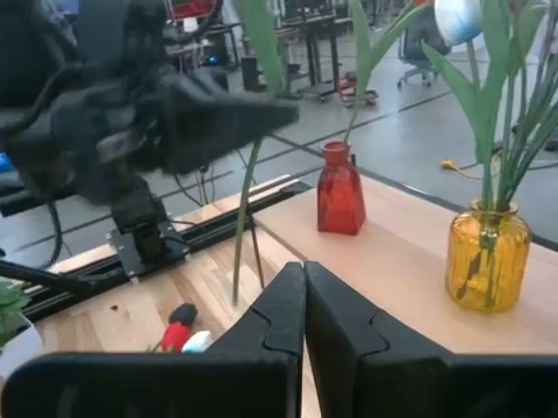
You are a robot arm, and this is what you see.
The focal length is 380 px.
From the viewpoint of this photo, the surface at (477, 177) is 261 cm away.
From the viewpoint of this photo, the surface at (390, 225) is 48 cm away.
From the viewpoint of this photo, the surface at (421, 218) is 49 cm away.
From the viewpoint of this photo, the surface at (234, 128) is 22 cm away.
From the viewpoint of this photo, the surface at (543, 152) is 277 cm away.
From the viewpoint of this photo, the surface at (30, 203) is 105 cm away.
